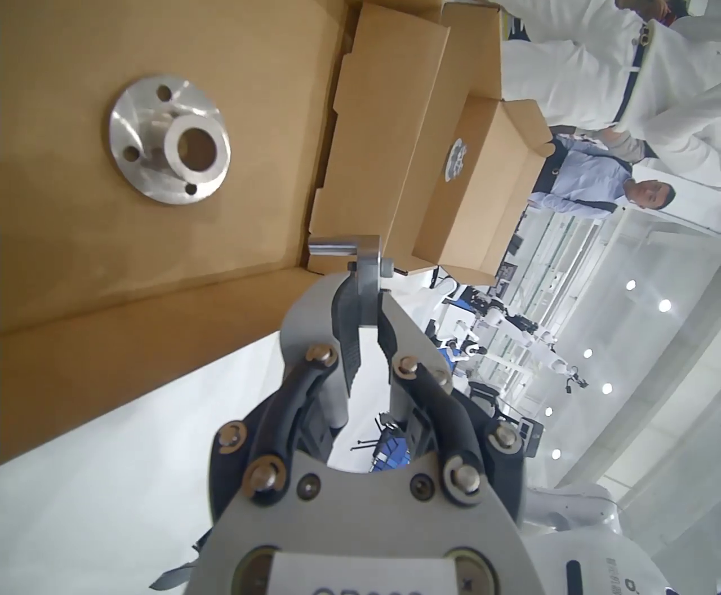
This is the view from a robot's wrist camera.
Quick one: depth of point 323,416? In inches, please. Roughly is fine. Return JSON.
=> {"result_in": 4}
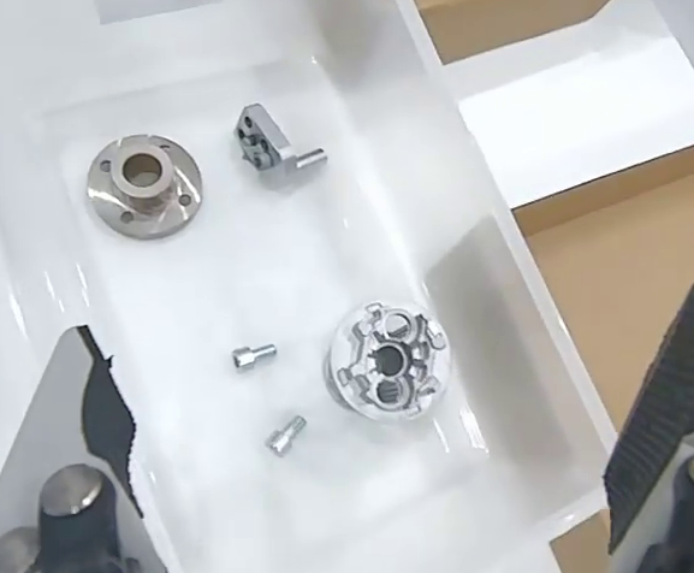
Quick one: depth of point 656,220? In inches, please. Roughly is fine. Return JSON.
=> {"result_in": 15}
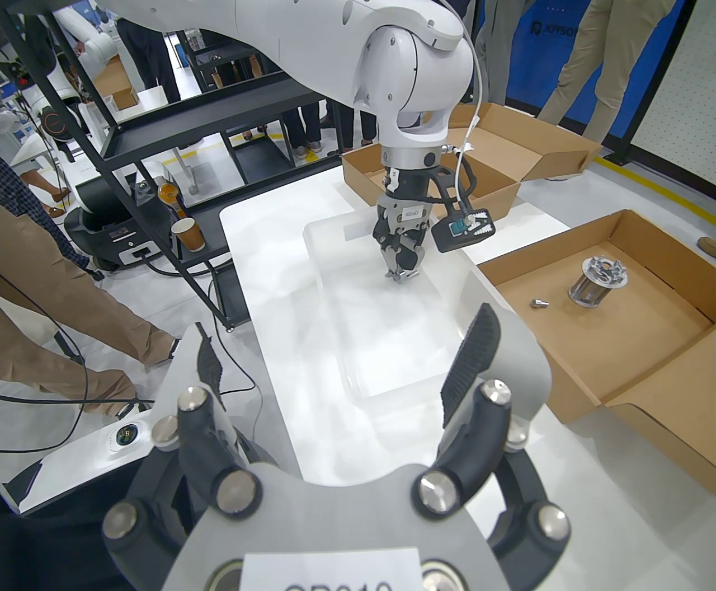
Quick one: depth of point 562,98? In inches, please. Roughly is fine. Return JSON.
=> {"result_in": 56}
